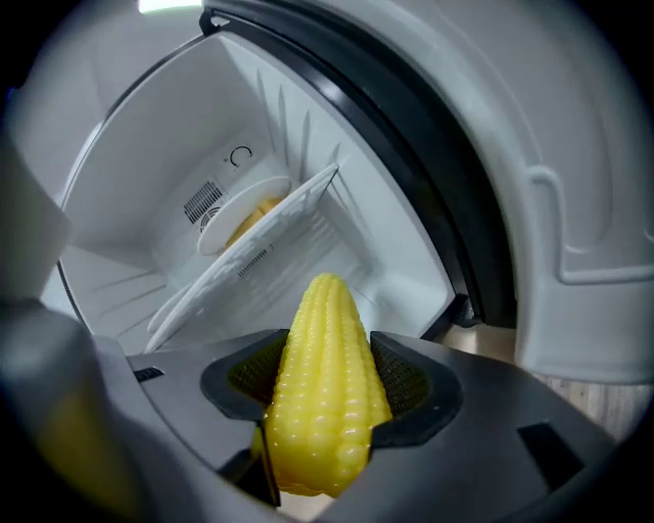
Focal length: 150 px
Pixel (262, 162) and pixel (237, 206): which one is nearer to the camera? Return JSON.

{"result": "pixel (237, 206)"}

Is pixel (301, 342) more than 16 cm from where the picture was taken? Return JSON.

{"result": false}

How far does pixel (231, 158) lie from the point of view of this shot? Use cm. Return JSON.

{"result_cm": 24.5}

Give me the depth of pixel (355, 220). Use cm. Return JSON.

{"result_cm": 18.8}

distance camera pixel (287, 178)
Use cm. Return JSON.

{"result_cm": 16.2}

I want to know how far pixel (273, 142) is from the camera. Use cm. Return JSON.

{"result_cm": 20.1}

